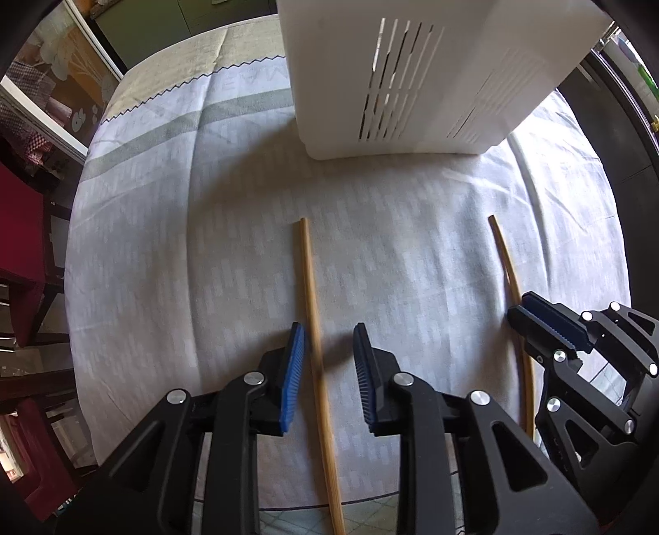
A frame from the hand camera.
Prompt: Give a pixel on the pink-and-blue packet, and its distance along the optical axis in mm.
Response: I don't see any pink-and-blue packet in this image.

Prompt: So how far away from us is pixel (381,118) in this picture? A rough figure will do.
Response: 107 mm

Prompt: Locate a white slotted utensil holder with one point.
Response: (412,69)

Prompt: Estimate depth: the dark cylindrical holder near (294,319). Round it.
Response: I don't see a dark cylindrical holder.

